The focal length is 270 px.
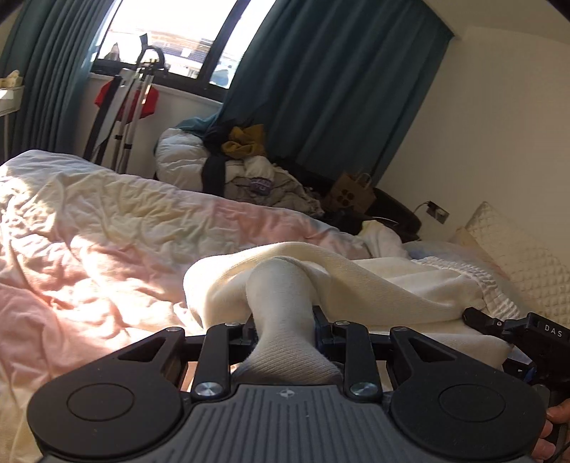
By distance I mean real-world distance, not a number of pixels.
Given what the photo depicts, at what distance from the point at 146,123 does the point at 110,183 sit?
3.522 feet

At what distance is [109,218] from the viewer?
484mm

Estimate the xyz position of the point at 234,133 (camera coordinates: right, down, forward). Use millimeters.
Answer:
(-294, -608, 1314)

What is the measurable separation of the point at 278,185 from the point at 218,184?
0.310m

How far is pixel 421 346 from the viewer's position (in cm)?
8.3

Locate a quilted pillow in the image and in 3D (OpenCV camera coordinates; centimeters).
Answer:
(517, 260), at (115.6, 6.8, 97.8)

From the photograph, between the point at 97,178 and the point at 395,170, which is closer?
the point at 97,178

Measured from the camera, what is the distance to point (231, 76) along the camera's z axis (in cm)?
150.3

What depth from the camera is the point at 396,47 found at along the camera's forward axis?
1.463m

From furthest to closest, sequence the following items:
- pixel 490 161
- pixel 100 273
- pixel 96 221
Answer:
pixel 490 161 > pixel 96 221 > pixel 100 273

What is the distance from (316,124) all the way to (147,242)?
5.012ft

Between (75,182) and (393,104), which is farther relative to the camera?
(393,104)

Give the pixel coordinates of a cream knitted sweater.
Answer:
[374, 285]

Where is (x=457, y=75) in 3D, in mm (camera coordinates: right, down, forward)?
(1338, -1365, 1461)

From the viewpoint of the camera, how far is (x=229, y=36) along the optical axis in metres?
1.318

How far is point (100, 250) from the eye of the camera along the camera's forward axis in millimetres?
389

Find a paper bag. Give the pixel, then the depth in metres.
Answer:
(353, 196), 1.757 metres

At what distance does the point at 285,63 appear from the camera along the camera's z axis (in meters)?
1.365

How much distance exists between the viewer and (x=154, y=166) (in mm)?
1501

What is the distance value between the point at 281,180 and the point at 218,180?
33.1 centimetres
